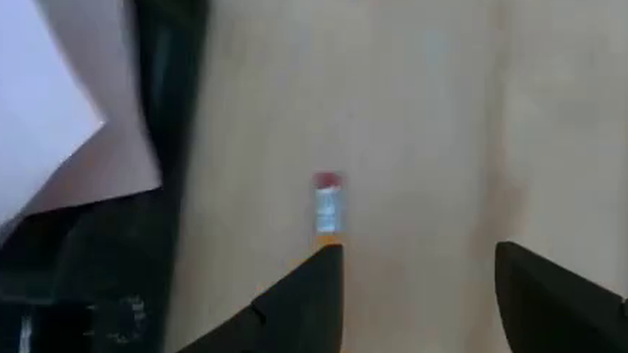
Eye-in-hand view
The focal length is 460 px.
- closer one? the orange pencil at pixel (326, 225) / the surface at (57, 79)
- The surface at (57, 79)
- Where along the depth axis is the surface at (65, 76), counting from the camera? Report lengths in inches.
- 5.0 in
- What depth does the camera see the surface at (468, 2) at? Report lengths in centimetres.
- 15.0 cm
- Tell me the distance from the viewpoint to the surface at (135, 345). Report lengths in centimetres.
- 15.0 cm
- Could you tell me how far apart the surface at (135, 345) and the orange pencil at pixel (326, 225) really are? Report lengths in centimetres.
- 6.9 cm
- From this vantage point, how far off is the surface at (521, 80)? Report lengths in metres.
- 0.144 m
